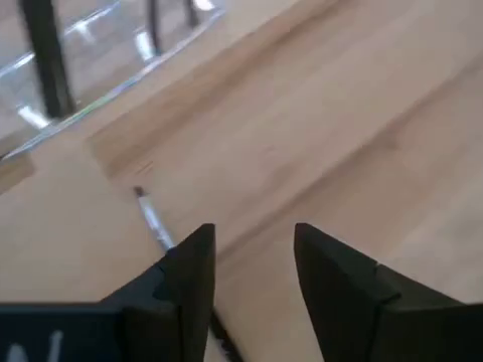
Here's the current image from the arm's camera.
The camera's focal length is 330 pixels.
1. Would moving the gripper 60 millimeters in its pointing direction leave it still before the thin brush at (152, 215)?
no
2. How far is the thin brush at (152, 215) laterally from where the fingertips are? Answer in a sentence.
Taken left-right from the claw, the thin brush at (152, 215) is located 1.9 inches to the left.
